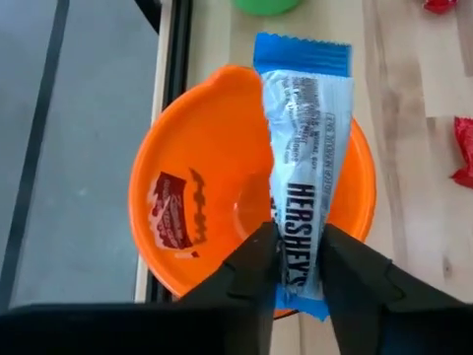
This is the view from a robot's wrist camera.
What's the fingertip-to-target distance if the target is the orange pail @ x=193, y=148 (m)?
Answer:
0.182 m
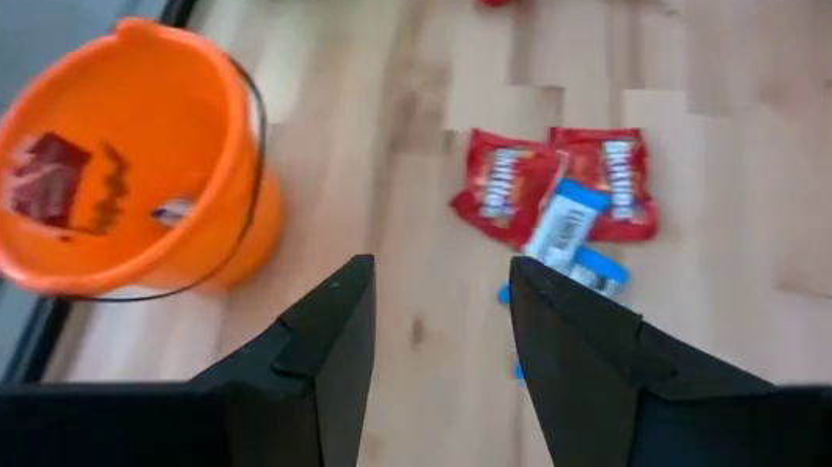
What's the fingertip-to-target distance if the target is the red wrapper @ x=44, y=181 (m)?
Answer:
0.321 m
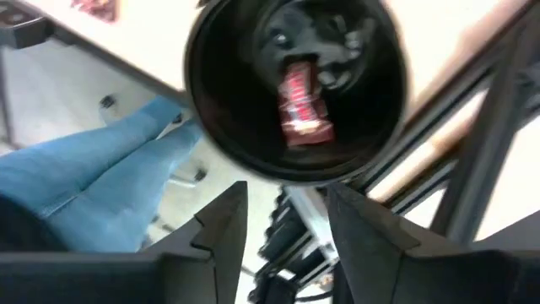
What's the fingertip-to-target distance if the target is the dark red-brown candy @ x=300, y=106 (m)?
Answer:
0.143 m
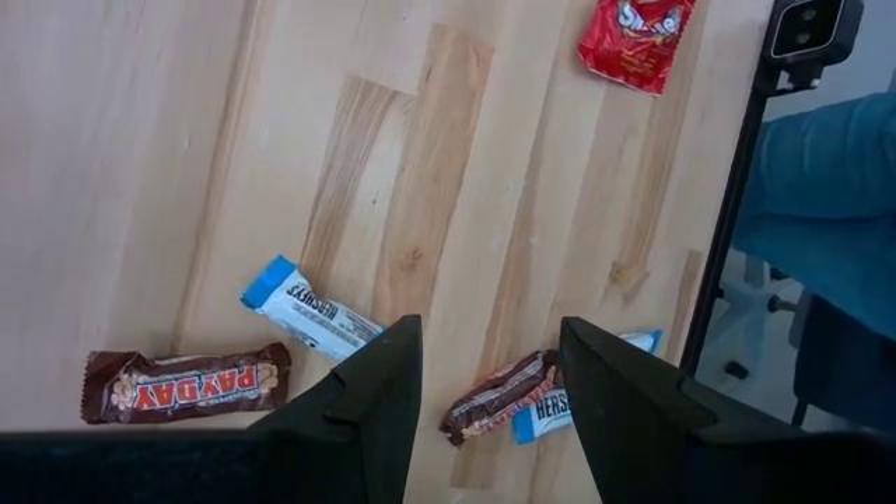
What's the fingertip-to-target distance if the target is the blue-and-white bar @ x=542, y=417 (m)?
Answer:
0.242 m
